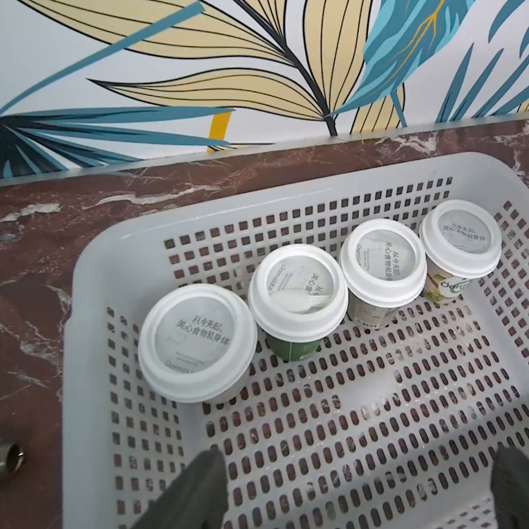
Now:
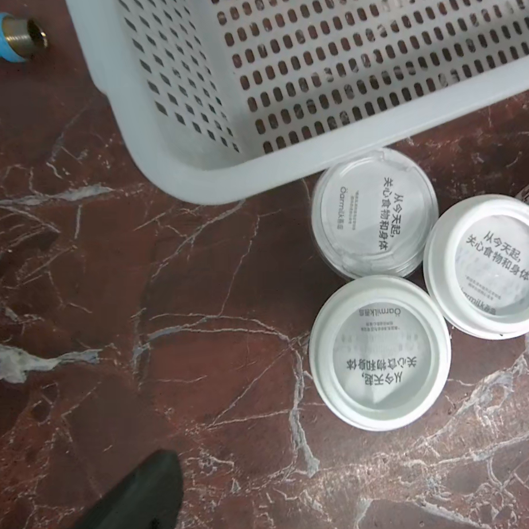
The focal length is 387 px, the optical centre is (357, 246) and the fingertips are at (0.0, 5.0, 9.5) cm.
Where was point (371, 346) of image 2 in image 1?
out of view
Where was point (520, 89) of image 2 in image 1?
out of view
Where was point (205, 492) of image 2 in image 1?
out of view
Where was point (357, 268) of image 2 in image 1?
out of view
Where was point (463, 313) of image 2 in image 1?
out of view
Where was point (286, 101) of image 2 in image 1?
[265, 525]
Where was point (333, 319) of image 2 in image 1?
out of view
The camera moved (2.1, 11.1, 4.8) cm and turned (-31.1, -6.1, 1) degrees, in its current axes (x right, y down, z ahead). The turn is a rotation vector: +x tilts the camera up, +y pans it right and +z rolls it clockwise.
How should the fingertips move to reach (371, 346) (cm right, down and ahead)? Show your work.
Same point in image 1: out of view, so can't triangulate
Depth ≈ 19.6 cm
Right of the camera ≈ 0.7 cm
Down from the camera ≈ 4.8 cm
Offset = (right, down, depth) - fingertips = (0.7, 4.8, 19.6) - (0.0, 5.0, 9.5) = (0.7, -0.2, 10.1) cm
Is that point where the fingertips would close? no
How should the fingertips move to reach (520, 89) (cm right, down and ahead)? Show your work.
Same point in image 1: out of view, so can't triangulate
Depth ≈ 17.5 cm
Right of the camera ≈ 7.4 cm
Down from the camera ≈ -6.7 cm
Offset = (right, down, depth) - fingertips = (7.4, -6.7, 17.5) - (0.0, 5.0, 9.5) = (7.4, -11.7, 8.0) cm
Is that point where the fingertips would close? no
